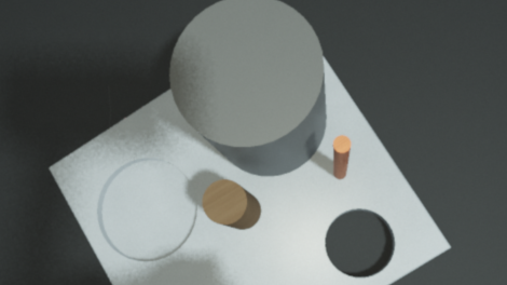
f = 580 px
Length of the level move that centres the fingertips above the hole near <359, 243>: 0.041 m
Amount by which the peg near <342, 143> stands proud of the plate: 0.064 m
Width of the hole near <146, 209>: 0.045 m
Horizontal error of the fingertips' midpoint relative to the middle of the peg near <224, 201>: 0.053 m
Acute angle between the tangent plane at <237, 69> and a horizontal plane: 0 deg
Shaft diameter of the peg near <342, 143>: 0.006 m
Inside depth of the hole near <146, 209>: 0.006 m
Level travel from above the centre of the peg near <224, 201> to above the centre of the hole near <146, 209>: 0.042 m
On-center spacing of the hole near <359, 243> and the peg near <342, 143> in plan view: 0.030 m
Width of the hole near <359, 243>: 0.028 m
